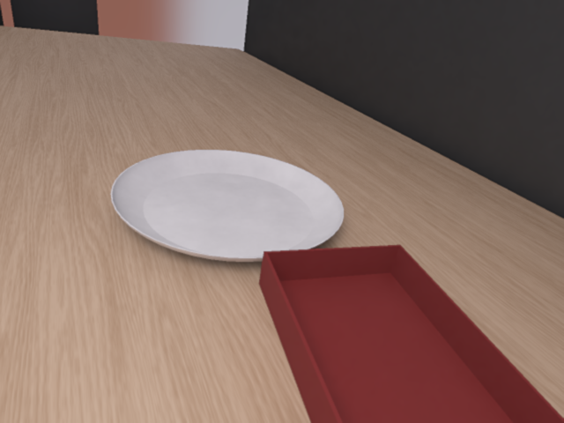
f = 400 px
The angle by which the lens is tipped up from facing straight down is 62 deg.
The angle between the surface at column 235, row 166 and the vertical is 61 deg.
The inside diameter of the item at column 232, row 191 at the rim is 25.6 centimeters.
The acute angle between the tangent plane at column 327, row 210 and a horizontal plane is 31 deg.
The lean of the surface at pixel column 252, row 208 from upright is 90 deg.
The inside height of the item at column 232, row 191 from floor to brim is 2.2 centimeters.
